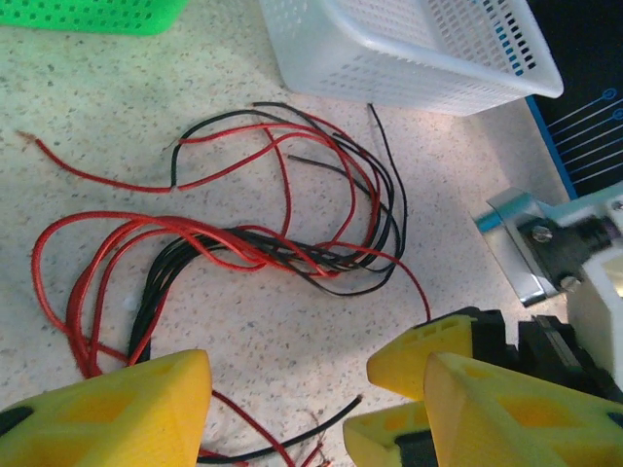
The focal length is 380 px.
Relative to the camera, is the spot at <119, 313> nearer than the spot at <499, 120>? Yes.
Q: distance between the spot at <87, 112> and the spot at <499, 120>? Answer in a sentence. It comes to 20.8 in.
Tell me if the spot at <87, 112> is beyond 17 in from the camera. No.
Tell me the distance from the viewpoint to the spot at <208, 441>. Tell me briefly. 8.1 in from the camera.
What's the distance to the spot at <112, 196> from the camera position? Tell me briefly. Roughly 8.8 in.
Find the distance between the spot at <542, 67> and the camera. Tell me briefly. Depth: 16.6 in.
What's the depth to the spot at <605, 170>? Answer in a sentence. That's 23.7 in.
